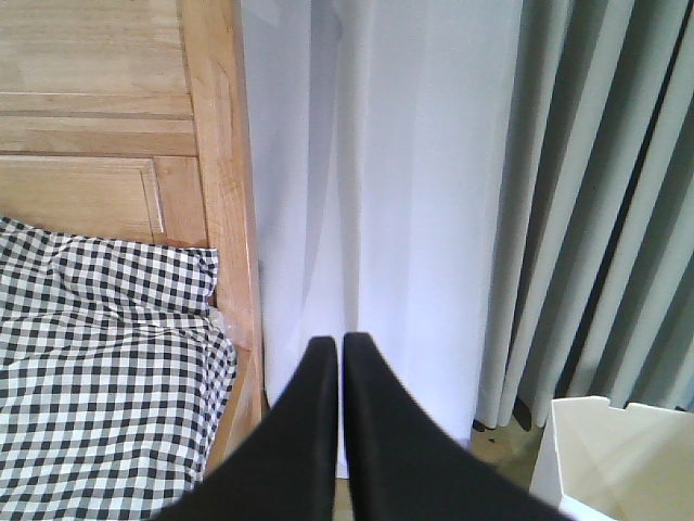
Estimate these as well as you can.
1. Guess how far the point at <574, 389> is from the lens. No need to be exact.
117 cm
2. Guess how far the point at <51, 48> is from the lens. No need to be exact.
69 cm
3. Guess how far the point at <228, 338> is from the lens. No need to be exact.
86 cm
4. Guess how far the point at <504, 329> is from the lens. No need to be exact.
109 cm
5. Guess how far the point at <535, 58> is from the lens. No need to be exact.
85 cm
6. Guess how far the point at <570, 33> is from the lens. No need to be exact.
87 cm
